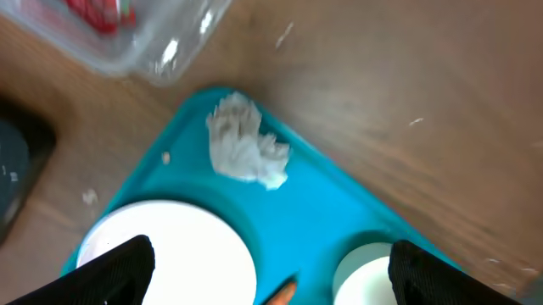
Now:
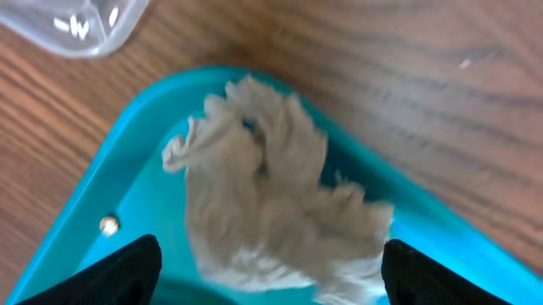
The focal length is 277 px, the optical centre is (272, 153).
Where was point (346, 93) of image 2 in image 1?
[274, 99]
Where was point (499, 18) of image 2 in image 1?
[332, 72]
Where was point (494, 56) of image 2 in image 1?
[331, 86]
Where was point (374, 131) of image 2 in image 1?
[286, 115]
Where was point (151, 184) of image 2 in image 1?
[187, 137]
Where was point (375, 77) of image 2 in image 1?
[285, 93]
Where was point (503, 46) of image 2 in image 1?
[334, 83]
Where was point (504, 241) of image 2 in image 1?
[340, 163]
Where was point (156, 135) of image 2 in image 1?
[192, 115]
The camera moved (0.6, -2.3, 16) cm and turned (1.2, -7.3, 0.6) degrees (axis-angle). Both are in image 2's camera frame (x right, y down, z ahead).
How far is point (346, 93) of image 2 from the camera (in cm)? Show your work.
In image 1: (274, 99)
Lens distortion: small
Corrected for the turn = (274, 99) rotated by (-1.2, 7.3, -0.6) degrees = (309, 104)
Disparity in x = 309 - 346 = -37 px
Pixels from centre = 309 - 272 = 37 px
Depth = (focal length · move right - pixels from centre · move ahead) / disparity = (277 · 0.6 - 37 · 16) / (-37) = (166.2 - 592) / (-37) = -425.8 / (-37) = 11.5 cm
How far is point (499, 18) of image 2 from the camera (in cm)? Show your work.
In image 1: (332, 72)
Lens distortion: small
Corrected for the turn = (332, 72) rotated by (-1.2, 7.3, -0.6) degrees = (369, 75)
Disparity in x = 369 - 499 = -130 px
Pixels from centre = 369 - 272 = 97 px
Depth = (focal length · move right - pixels from centre · move ahead) / disparity = (277 · 0.6 - 97 · 16) / (-130) = (166.2 - 1552) / (-130) = -1385.8 / (-130) = 10.7 cm
